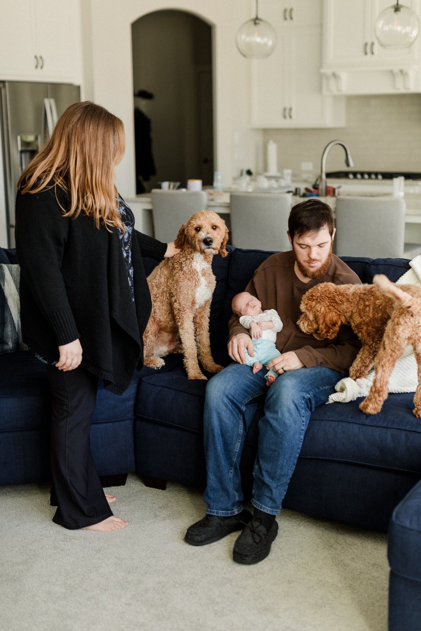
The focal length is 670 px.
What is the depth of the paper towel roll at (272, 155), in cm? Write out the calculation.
Opposite edges: (271, 140), (272, 175)
Real size ≈ 33.0 cm
Apparent size = sqrt((272 - 271)^2 + (175 - 140)^2) = 35 px
Depth = focal length * real size / apparent size = 670 * 33.0 / 35 = 631.7 cm
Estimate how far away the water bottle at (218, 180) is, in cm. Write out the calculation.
Opposite edges: (218, 171), (217, 190)
Real size ≈ 15.0 cm
Apparent size = sqrt((218 - 217)^2 + (190 - 171)^2) = 19 px
Depth = focal length * real size / apparent size = 670 * 15.0 / 19 = 528.9 cm
